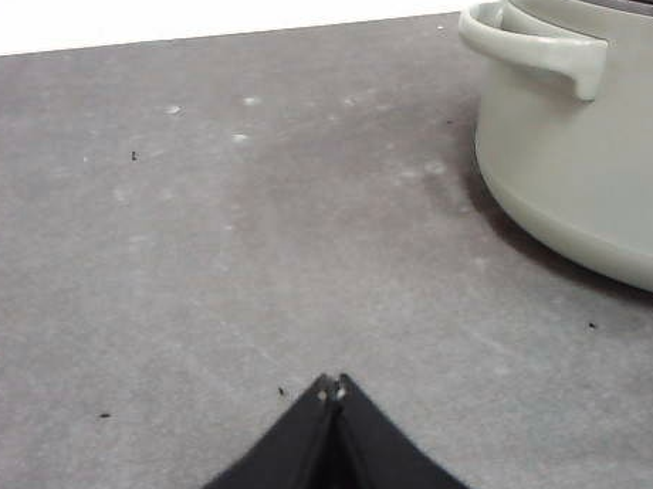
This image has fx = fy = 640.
Input: Of the pot seen at (635, 138) and point (9, 296), which sits deeper in the scene? Tell me briefly.
Output: Point (9, 296) is further.
Input: camera to point (131, 318) distance pls
Tell me briefly.
Output: It's 0.313 m away.
Input: Determine whether point (453, 469) is located at a distance greater than 0.17 m from the camera. Yes or no?
Output: yes
Input: Compute the depth of point (569, 298) in camera coordinates. Tell me briefly.
Output: Approximately 0.313 m.
Input: Can you tell me whether point (40, 433) or point (592, 271) is closer to the camera? Tell me briefly.
Output: Going with point (40, 433).
Input: Estimate the true distance between the pot seen at (635, 138) and point (569, 298). Tell me briefly.
Output: About 0.087 m apart.
Input: Find the depth of point (58, 302). Tell me briefly.
Output: 0.324 m, roughly.
